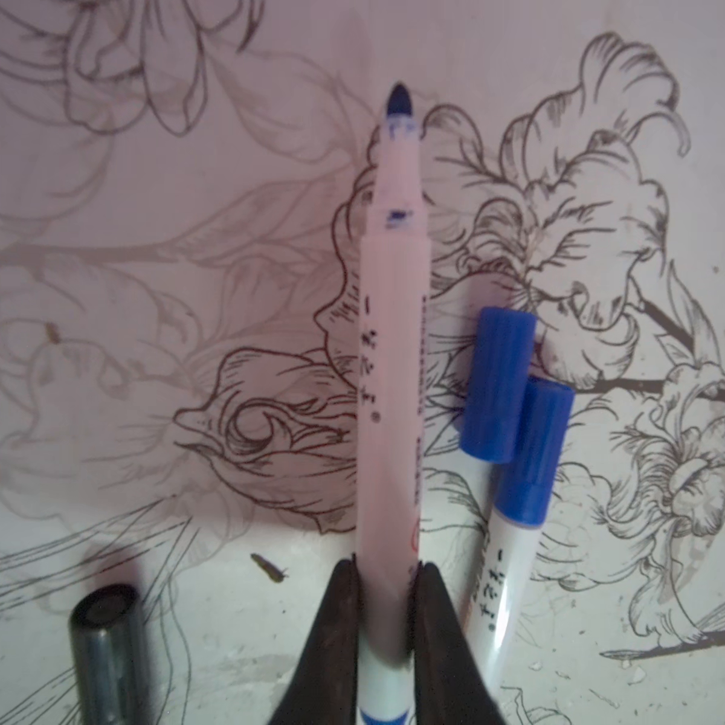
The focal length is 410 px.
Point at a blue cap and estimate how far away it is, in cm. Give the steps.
Location: (505, 330)
Edges: (485, 460), (509, 309)
Span in pixels = √((509 - 485)² + (460 - 309)²) = 153 px
Real span ≈ 3.4 cm
Depth = focal length × real span / span in pixels = 410 × 3.4 / 153 = 9.1 cm
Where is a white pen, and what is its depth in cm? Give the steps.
Location: (397, 391)
Edges: (358, 404), (423, 405)
Span in pixels = √((423 - 358)² + (405 - 404)²) = 65 px
Real span ≈ 1.3 cm
Depth = focal length × real span / span in pixels = 410 × 1.3 / 65 = 8.2 cm
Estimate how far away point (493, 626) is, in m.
0.112
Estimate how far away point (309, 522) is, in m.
0.105
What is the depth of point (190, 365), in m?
0.090
